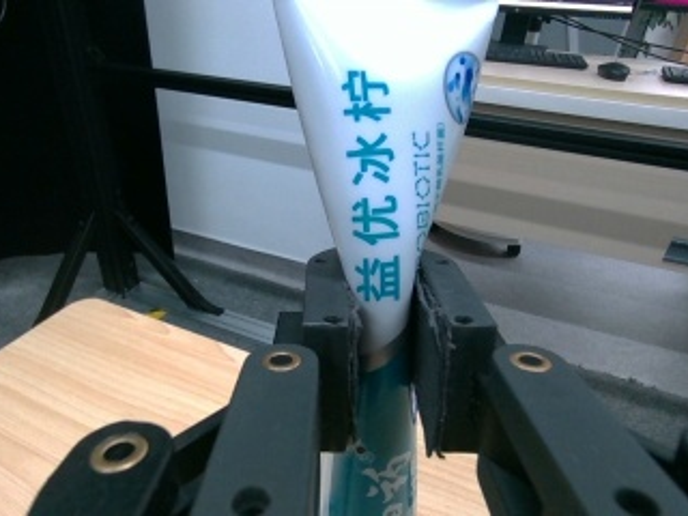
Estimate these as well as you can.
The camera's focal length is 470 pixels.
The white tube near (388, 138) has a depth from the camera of 77 millimetres.
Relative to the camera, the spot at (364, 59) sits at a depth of 74 millimetres.
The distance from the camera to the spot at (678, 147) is 773 millimetres.
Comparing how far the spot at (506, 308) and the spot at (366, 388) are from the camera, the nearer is the spot at (366, 388).
